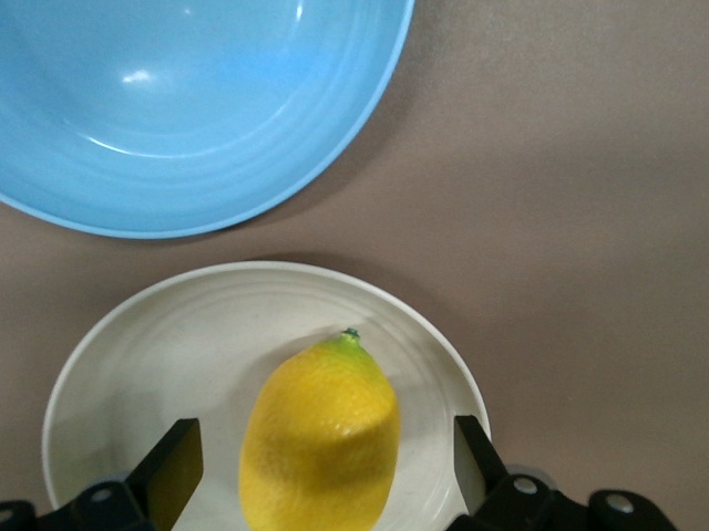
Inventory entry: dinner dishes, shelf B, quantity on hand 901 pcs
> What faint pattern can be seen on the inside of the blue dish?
Faint concentric rings
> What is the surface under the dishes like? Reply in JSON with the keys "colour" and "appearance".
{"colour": "brownish grey", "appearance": "plain and smooth"}
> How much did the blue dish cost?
Can't tell from the photo
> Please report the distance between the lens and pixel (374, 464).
roughly 0.153 meters
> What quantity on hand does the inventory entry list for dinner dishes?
901 pcs
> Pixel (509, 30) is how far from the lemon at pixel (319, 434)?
roughly 0.171 meters
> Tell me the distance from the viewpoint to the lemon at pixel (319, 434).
roughly 0.149 meters
